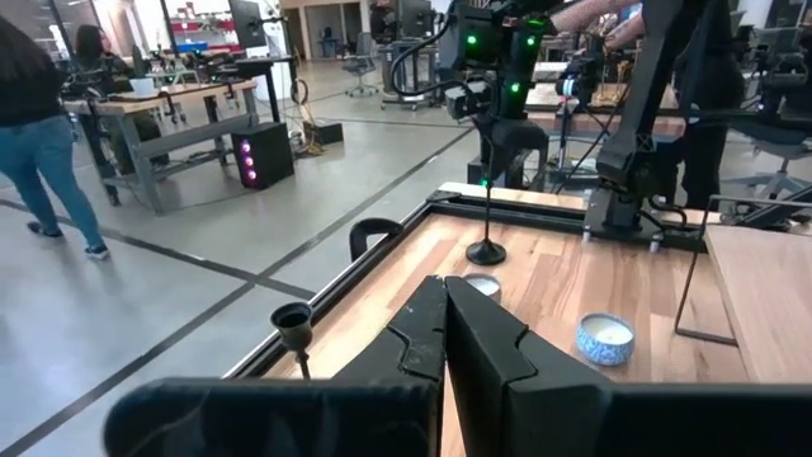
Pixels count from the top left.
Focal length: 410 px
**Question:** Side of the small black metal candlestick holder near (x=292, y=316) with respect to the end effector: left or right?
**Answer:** For the small black metal candlestick holder near (x=292, y=316), it's left.

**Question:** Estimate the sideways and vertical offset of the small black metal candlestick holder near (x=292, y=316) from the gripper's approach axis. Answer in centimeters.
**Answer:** Aligning the claw with the small black metal candlestick holder near (x=292, y=316) in gripper coordinates takes 10 centimeters left and 12 centimeters down.

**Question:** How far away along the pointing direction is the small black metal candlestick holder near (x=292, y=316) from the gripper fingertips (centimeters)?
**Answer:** Approximately 19 centimeters.

